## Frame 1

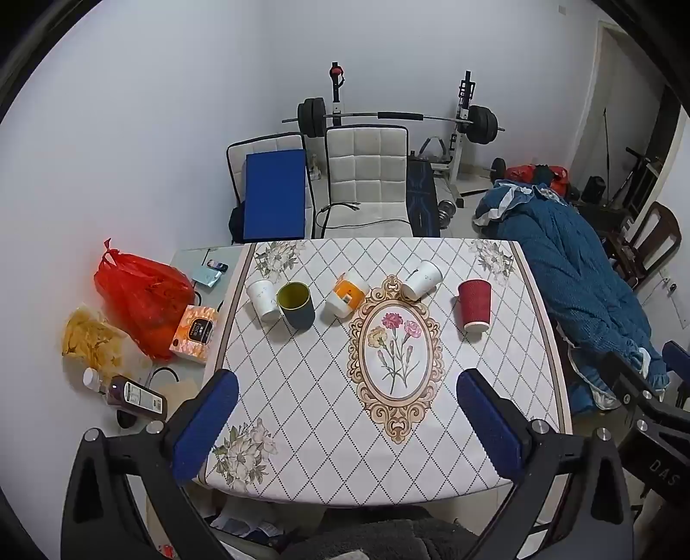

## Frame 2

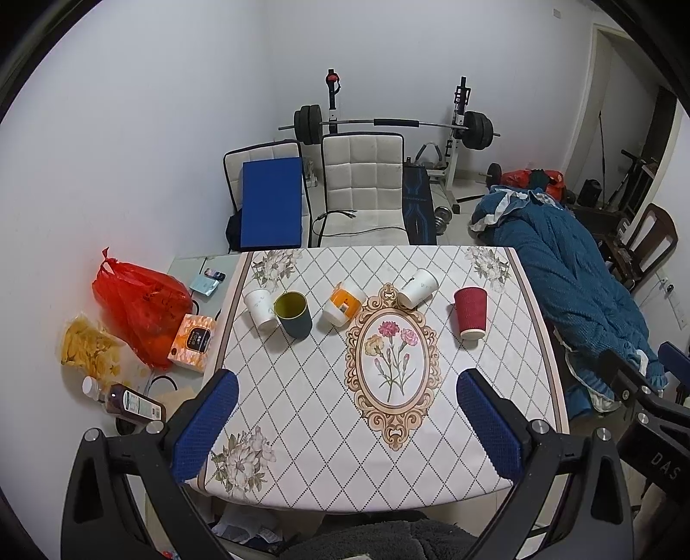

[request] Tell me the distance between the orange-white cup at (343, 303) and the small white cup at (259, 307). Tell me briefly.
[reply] I'd say 0.197 m.
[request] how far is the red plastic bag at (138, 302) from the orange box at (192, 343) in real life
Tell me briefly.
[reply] That's roughly 0.173 m.
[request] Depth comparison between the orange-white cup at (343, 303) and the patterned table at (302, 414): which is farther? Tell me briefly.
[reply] That would be the orange-white cup.
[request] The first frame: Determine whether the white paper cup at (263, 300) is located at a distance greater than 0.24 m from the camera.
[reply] yes
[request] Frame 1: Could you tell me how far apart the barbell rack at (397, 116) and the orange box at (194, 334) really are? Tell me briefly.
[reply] They're about 1.882 m apart.
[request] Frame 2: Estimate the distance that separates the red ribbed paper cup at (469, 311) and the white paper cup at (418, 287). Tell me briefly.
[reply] Somewhere around 0.135 m.
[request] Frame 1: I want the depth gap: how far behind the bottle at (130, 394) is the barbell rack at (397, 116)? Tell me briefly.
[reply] By about 1.230 m.
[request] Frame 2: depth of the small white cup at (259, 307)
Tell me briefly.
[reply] Approximately 0.594 m.
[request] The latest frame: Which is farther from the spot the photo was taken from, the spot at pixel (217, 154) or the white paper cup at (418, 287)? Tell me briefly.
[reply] The spot at pixel (217, 154) is more distant.
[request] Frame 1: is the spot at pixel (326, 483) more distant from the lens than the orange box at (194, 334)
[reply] no
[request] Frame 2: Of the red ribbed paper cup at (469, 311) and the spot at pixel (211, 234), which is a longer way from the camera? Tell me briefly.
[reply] My answer is the spot at pixel (211, 234).
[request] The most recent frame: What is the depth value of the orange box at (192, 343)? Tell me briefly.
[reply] Somewhere near 0.550 m.
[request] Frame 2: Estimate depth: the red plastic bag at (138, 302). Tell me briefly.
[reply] Approximately 0.491 m.
